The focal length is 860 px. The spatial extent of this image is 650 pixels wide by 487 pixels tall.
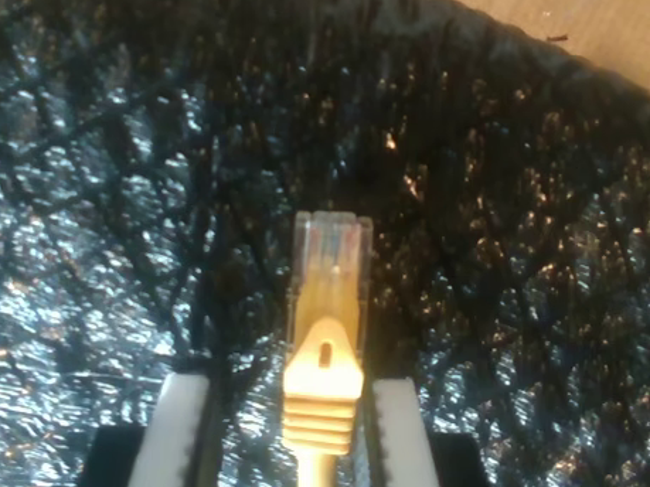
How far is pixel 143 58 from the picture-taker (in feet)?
0.413

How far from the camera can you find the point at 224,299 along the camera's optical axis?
139mm

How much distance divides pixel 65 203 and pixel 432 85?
5.9cm

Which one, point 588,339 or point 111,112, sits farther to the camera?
point 588,339

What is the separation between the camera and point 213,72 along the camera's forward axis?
0.420 ft

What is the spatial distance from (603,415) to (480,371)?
0.93 inches

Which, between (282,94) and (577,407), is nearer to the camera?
(282,94)

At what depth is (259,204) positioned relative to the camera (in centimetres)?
13.4

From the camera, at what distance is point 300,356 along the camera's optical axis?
5.02 inches

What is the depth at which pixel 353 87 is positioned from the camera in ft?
0.432

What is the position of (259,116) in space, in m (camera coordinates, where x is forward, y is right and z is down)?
(0.131, -0.010, -0.019)

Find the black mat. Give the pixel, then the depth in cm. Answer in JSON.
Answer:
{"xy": [14, 156], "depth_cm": 12.8}

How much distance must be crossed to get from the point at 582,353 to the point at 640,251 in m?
0.020

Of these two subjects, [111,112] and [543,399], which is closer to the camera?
[111,112]

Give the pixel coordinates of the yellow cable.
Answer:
(322, 363)

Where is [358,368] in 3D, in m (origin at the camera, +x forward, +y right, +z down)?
(0.128, 0.005, 0.018)

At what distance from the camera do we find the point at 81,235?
13.4 cm

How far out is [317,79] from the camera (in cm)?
13.1
